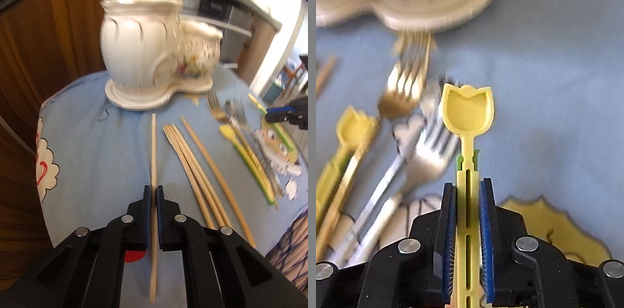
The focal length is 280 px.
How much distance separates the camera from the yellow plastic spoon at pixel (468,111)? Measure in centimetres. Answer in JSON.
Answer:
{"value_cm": 13.0}
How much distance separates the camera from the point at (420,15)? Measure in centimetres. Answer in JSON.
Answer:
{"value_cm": 17.0}
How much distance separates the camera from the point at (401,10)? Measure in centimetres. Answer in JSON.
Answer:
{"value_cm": 16.8}
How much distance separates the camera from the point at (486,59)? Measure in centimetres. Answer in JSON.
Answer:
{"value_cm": 17.9}
